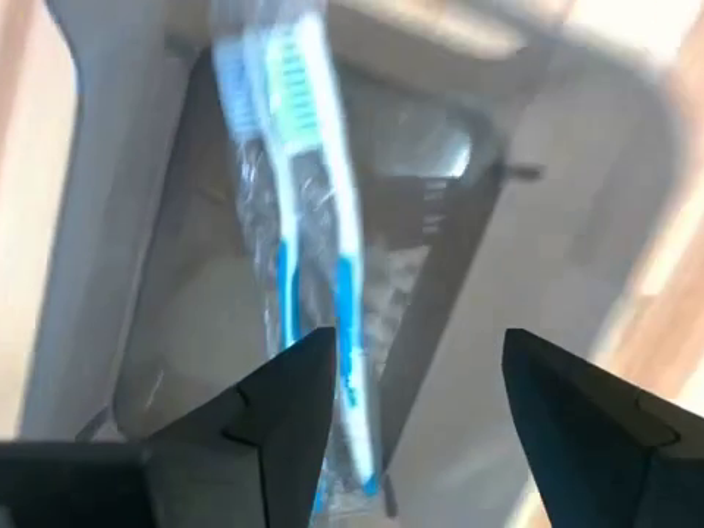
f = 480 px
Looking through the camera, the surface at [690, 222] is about 0.19 metres away.
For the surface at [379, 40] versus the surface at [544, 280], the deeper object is the surface at [544, 280].
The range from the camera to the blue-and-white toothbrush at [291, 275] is 0.17 metres.
